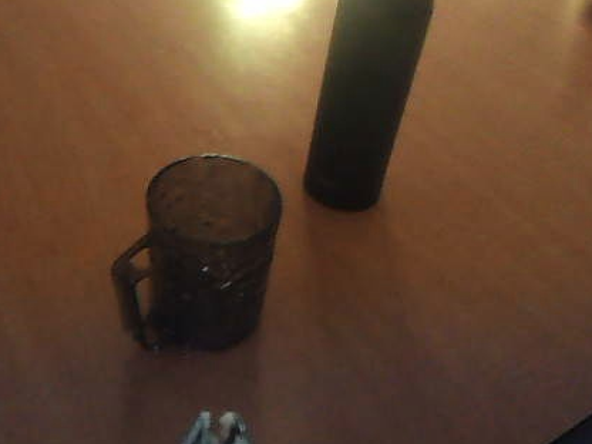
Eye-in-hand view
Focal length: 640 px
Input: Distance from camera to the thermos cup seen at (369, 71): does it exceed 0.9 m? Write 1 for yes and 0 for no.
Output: 0
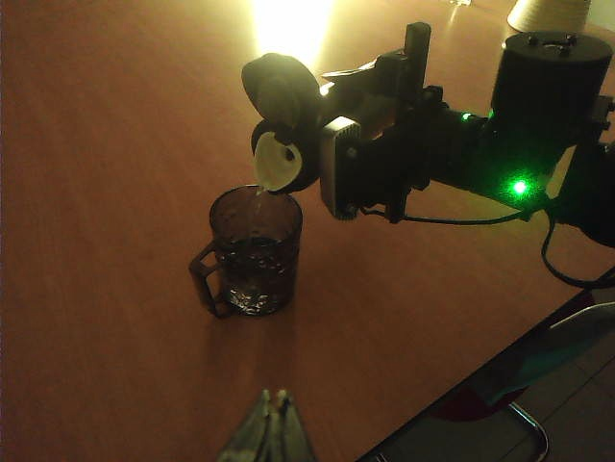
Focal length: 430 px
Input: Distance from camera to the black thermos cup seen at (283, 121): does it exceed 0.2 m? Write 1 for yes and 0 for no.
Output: 1
